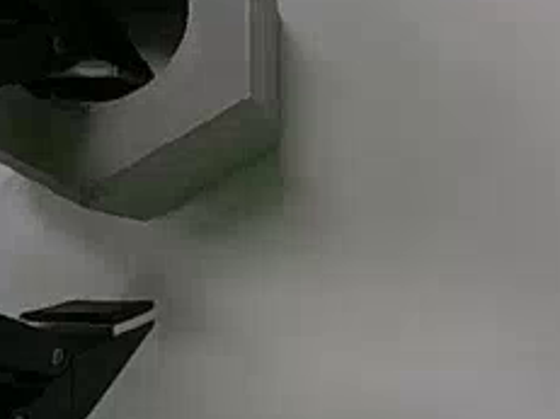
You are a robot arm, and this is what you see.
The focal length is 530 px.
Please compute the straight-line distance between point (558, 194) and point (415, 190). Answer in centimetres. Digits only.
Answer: 5.3
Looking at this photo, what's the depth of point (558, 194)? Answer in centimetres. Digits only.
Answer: 17.6
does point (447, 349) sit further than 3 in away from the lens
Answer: Yes.
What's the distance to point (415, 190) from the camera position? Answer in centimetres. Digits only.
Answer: 18.4
